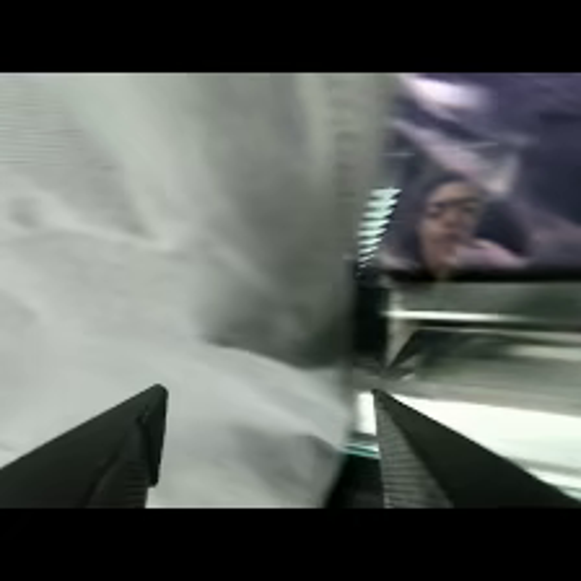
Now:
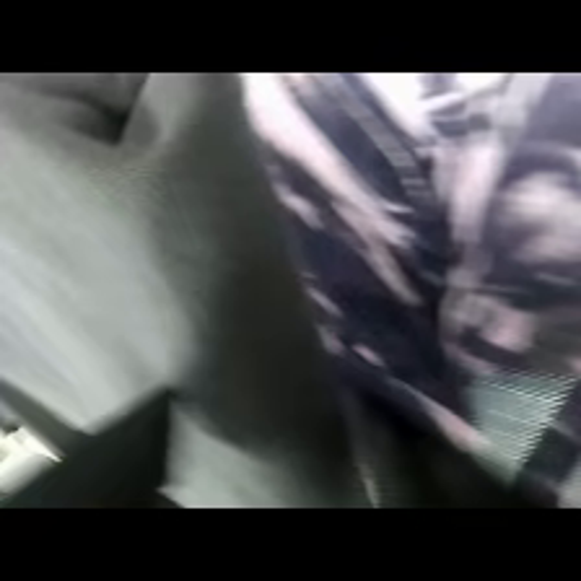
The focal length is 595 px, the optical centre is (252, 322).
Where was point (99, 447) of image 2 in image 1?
on the gripper
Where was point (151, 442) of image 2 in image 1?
on the gripper
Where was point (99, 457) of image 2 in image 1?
on the gripper
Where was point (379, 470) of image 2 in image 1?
on the gripper
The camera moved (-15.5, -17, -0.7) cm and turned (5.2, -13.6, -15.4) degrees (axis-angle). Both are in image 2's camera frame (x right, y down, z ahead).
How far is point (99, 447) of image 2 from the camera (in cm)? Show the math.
Match in image 1: it moves with the camera, so can't triangulate
Depth by eye ≈ 12.0 cm
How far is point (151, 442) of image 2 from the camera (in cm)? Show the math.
Match in image 1: it moves with the camera, so can't triangulate
Depth by eye ≈ 14.0 cm
